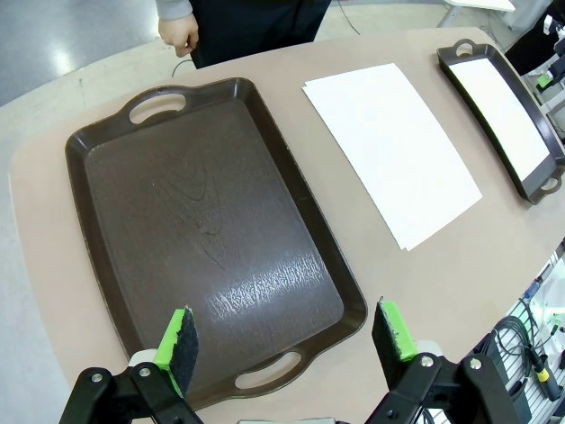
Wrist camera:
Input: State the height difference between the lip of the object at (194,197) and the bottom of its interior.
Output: 2 centimeters.
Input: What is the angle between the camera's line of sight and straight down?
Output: 21 degrees.
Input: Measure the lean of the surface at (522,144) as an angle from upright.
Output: 89 degrees.
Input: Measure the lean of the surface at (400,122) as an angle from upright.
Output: 90 degrees.
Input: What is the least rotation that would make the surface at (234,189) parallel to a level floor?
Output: 0 degrees.
